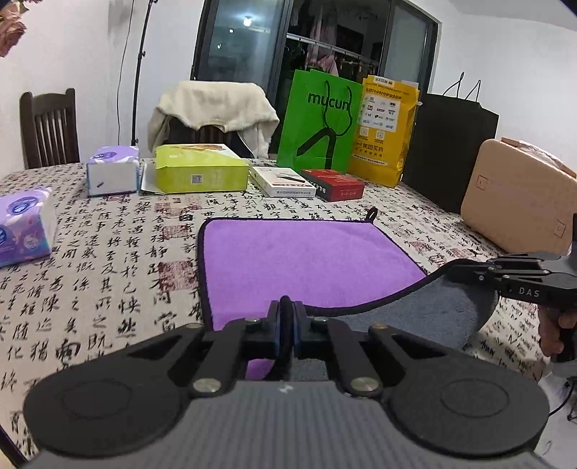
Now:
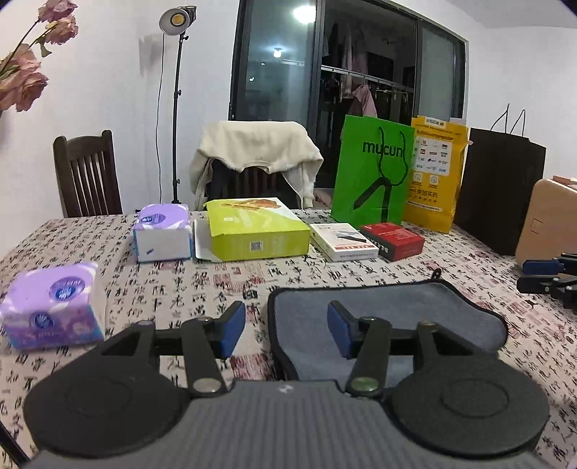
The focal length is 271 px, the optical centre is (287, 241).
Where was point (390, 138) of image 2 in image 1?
[336, 92]
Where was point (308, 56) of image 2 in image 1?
[275, 23]
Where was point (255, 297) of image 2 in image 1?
[190, 219]
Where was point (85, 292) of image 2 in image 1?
[37, 206]
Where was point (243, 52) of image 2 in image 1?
[211, 17]
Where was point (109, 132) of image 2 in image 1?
[73, 90]
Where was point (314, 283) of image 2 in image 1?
[248, 211]
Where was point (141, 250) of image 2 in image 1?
[92, 183]
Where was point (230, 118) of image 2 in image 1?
[191, 79]
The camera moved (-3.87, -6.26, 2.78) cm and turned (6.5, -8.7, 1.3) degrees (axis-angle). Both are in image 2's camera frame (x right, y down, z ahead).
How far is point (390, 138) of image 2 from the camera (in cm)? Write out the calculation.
In image 1: (336, 92)
Lens distortion: too large to triangulate
Depth ≈ 57.6 cm
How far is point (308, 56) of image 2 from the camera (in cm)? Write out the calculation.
In image 1: (275, 23)
Lens distortion: too large to triangulate
Depth ≈ 178.0 cm
